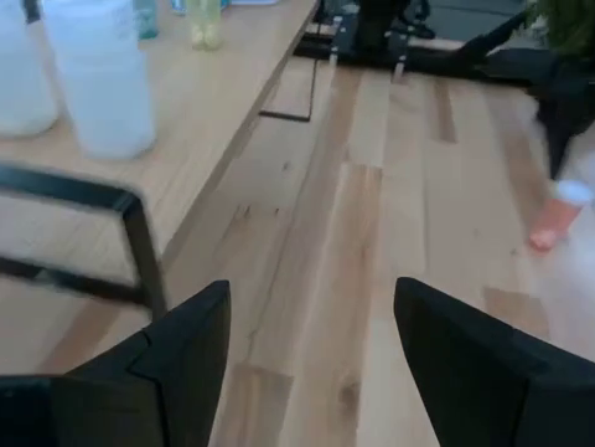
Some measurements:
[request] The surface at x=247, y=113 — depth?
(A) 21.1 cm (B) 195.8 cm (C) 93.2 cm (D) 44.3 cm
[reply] (A) 21.1 cm
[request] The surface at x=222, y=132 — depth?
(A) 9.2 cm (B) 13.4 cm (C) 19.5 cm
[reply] (C) 19.5 cm
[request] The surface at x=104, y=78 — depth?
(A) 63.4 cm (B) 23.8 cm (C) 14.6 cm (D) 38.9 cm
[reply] (C) 14.6 cm
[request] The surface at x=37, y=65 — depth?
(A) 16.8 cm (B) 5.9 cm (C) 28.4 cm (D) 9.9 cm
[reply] (A) 16.8 cm
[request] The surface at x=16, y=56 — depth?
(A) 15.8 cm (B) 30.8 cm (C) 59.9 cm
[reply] (A) 15.8 cm
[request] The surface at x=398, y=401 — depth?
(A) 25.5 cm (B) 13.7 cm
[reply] (A) 25.5 cm
